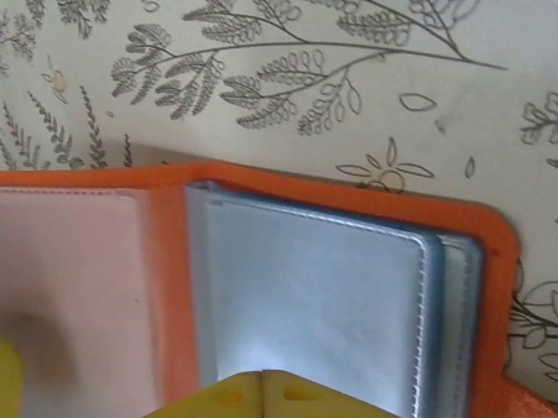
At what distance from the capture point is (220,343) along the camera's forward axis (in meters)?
0.124

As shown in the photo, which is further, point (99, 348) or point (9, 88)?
point (9, 88)

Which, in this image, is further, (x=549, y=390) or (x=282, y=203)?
(x=282, y=203)

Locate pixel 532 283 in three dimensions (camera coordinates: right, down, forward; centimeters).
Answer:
(4.1, 1.2, 8.0)

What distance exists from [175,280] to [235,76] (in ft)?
0.175

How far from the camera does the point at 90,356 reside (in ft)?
0.434

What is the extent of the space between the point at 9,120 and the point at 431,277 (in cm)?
19.6

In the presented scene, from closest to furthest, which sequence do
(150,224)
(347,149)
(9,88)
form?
(347,149) < (150,224) < (9,88)

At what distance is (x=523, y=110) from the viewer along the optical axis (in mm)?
75

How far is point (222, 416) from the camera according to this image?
0.237 feet

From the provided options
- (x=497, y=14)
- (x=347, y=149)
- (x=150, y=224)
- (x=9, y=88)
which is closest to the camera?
(x=497, y=14)

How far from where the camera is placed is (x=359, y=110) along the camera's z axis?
0.093 m

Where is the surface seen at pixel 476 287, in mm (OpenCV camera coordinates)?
(34, 13, 83)

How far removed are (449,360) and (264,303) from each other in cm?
4.1

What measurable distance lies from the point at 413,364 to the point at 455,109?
46 millimetres

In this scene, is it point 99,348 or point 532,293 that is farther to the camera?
point 99,348

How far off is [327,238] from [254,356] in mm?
40

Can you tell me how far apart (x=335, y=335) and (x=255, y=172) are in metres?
0.041

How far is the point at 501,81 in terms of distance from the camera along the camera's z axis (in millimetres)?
76

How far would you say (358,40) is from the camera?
90mm

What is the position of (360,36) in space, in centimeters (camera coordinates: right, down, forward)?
(1.5, -3.2, 8.9)

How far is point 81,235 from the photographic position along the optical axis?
12.0cm

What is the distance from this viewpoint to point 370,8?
87 mm
